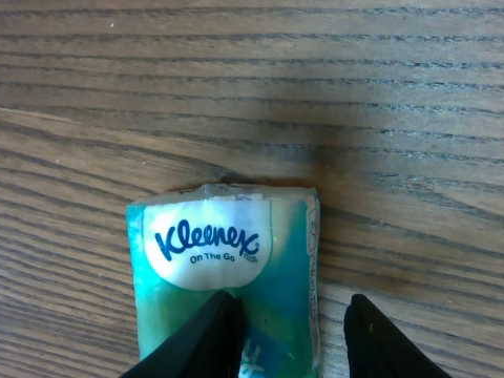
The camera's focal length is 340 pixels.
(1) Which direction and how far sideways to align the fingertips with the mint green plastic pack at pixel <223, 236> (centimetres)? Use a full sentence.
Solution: The left/right displacement of the mint green plastic pack at pixel <223, 236> relative to the tool tip is 1.7 cm to the left.
